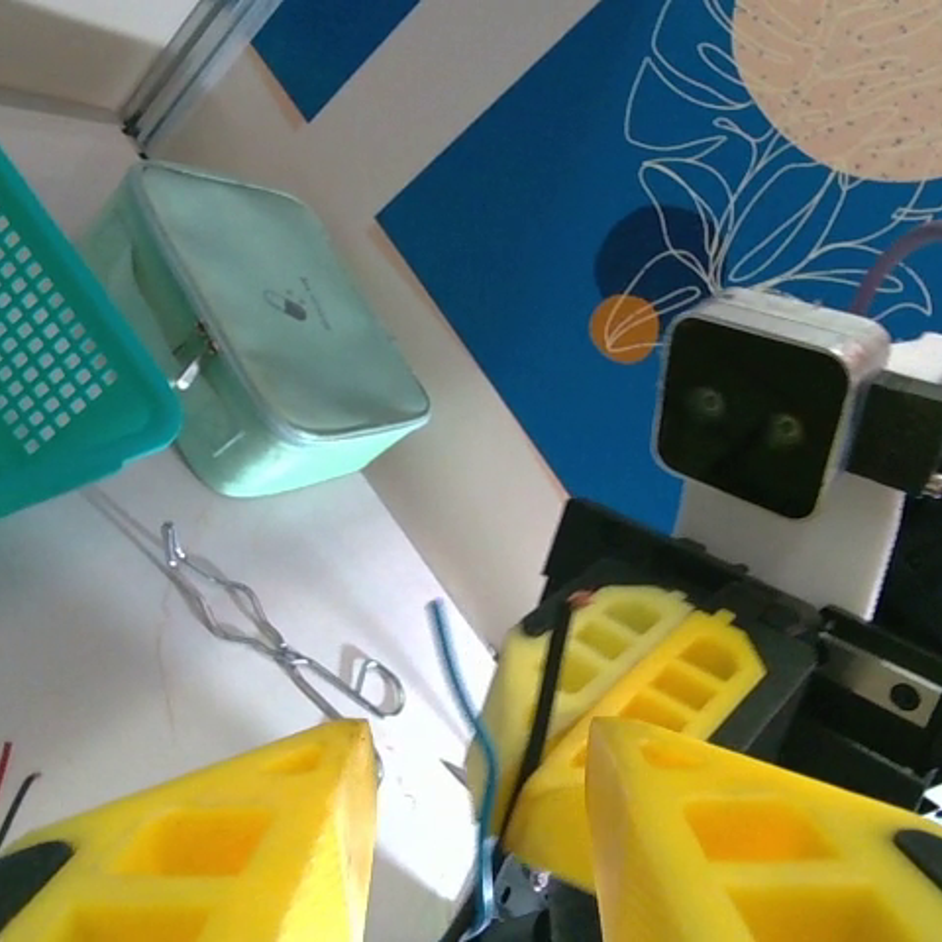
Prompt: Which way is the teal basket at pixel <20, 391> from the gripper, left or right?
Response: left

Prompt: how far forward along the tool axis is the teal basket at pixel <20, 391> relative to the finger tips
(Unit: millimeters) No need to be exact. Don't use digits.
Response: three hundred forty-seven millimetres

